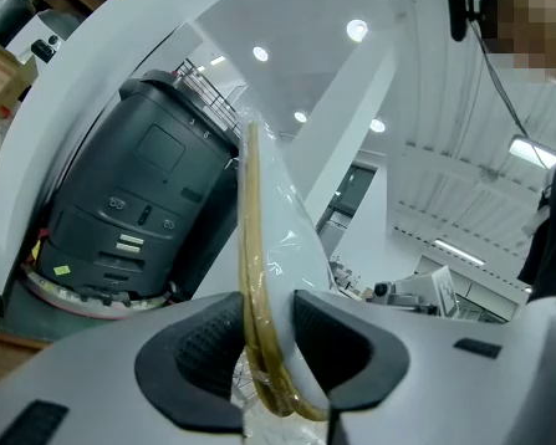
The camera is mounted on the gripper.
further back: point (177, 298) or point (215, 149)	point (177, 298)
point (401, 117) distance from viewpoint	1.86 meters
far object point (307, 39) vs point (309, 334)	point (307, 39)
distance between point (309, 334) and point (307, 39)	3.79 meters
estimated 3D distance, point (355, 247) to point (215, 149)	5.26 meters
